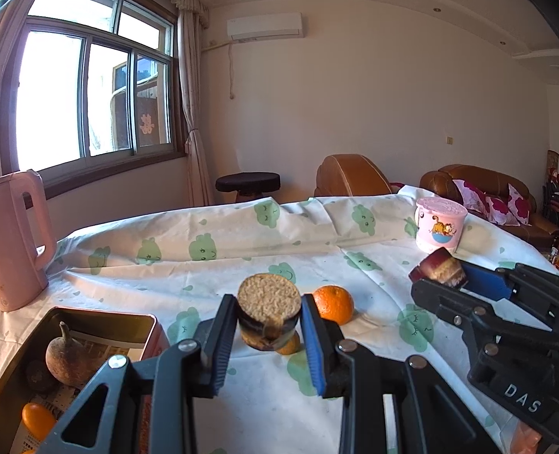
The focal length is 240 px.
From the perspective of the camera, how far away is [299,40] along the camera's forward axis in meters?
1.920

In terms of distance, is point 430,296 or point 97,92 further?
point 97,92

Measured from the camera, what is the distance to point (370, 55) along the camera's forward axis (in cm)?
189.8

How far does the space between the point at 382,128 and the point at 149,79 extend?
2.328 metres

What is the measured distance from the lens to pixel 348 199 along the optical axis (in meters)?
0.444

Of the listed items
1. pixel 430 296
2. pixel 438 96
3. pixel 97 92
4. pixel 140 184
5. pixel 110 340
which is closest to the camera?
pixel 430 296

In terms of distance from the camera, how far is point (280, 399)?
14.3 centimetres

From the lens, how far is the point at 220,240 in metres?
0.360

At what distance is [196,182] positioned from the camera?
2.190 meters

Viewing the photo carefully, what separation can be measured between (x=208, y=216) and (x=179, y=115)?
2.100m

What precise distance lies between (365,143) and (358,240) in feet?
7.273

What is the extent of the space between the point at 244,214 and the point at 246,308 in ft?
0.979

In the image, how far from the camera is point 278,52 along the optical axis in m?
1.993

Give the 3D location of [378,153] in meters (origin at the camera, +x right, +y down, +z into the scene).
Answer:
(1.055, -0.787, 2.287)

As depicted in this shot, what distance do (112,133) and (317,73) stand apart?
196.7 cm

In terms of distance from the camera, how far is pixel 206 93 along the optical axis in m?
2.203

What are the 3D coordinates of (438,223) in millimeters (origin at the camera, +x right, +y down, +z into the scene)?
(264, -10, 327)

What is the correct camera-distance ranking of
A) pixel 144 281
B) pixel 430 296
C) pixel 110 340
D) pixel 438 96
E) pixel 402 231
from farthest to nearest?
pixel 438 96, pixel 402 231, pixel 144 281, pixel 110 340, pixel 430 296

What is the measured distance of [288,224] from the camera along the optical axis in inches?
15.16

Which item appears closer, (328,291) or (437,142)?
(328,291)

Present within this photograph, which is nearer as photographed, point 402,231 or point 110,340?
point 110,340

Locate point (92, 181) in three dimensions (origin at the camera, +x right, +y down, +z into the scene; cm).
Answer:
(-106.3, -28.6, 102.9)

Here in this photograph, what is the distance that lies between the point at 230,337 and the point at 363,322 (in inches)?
6.89
